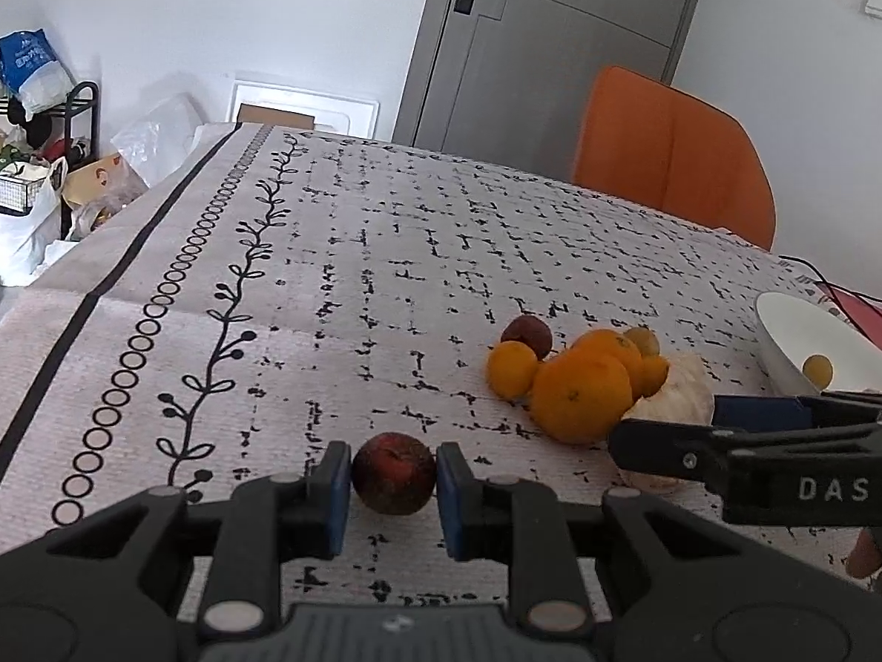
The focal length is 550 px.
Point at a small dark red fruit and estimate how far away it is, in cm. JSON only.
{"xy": [393, 471], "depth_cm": 13.7}
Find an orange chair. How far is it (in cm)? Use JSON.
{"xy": [673, 163], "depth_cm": 85.5}
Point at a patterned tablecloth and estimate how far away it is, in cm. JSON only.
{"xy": [328, 289], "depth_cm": 27.4}
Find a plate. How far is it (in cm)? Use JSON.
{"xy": [796, 319], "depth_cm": 35.6}
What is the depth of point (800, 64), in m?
1.029
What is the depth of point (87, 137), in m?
1.570
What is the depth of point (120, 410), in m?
0.179
